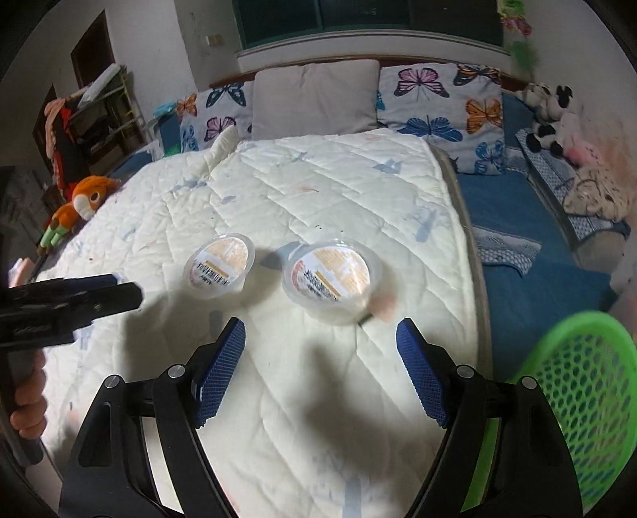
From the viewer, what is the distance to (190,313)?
19.9cm

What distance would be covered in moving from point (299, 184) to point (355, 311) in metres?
0.206

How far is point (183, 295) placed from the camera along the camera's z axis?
0.214 metres

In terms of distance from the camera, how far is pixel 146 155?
130.8cm

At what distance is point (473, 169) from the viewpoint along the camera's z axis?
2.674ft

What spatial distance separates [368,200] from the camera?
0.887 ft

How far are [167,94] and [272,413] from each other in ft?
6.317

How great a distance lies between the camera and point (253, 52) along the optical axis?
4.511 feet

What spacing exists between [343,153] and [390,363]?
0.315 metres

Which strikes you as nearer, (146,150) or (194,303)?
(194,303)

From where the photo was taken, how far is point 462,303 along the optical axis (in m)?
0.169

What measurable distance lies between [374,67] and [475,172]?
59.2 cm

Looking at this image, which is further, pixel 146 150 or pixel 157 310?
pixel 146 150

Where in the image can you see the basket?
(577, 402)

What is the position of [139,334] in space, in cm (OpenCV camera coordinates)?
(-18.2, 7.8, 18.8)

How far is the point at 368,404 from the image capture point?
0.132 meters

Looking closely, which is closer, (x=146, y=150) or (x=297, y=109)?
(x=297, y=109)

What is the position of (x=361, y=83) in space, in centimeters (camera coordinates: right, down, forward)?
(16.4, -69.0, 79.4)
